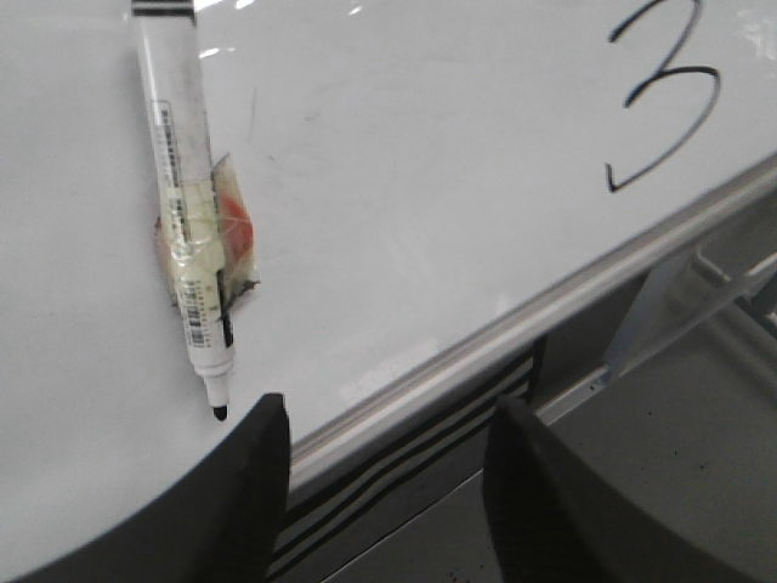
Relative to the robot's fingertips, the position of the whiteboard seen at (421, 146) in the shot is higher.
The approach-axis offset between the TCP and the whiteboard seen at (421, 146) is 130 mm.
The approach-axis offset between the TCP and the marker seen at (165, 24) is 72 mm.
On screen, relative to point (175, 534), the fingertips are higher.
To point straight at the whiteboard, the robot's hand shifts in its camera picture up.
